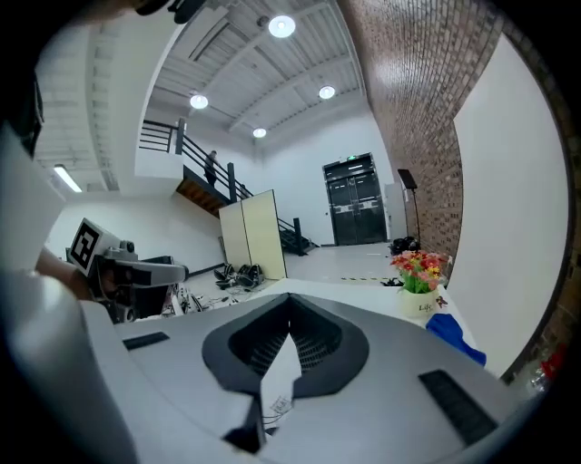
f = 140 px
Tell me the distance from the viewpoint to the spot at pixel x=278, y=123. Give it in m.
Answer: ~5.681 m.
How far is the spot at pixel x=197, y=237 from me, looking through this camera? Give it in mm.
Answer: ~3953 mm.
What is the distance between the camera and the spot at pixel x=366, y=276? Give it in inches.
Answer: ~90.0 in.
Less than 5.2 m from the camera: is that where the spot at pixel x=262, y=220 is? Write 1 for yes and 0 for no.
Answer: 1
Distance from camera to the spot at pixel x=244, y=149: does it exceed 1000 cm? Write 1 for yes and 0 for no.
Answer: 0
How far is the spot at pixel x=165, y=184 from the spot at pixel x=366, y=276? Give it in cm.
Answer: ~481.6 cm.
